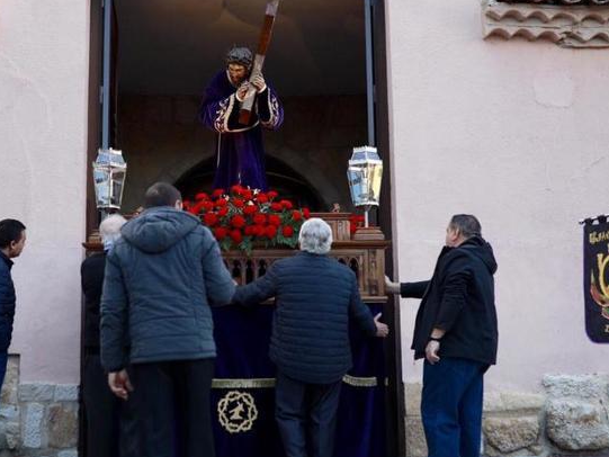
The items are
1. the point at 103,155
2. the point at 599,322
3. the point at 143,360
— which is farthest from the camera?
the point at 103,155

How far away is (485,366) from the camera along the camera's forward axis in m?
5.74

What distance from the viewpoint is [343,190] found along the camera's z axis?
11.4 metres

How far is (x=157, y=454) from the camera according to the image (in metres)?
4.18

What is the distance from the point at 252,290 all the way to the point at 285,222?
86 cm

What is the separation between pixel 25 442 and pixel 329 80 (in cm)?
616

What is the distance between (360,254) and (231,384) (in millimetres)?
1220

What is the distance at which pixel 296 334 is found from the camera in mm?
5541

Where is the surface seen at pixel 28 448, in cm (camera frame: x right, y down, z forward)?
(-198, 159, 679)

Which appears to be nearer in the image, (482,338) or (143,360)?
(143,360)

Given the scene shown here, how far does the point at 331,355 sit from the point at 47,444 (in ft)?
8.23

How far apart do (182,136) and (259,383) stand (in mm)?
6019

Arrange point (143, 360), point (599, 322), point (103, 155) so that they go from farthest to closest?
point (103, 155) > point (599, 322) > point (143, 360)

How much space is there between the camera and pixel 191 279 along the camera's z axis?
4401mm

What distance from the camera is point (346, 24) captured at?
10.2 m

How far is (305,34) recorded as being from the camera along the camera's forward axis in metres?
10.4

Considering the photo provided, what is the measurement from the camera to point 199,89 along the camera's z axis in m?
11.6

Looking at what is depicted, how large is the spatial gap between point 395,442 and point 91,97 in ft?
11.5

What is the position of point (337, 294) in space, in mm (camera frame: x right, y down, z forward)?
(188, 383, 5609)

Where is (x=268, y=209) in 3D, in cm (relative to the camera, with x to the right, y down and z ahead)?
(-24, -12, 644)

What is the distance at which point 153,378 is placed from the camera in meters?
4.25

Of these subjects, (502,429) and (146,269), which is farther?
(502,429)
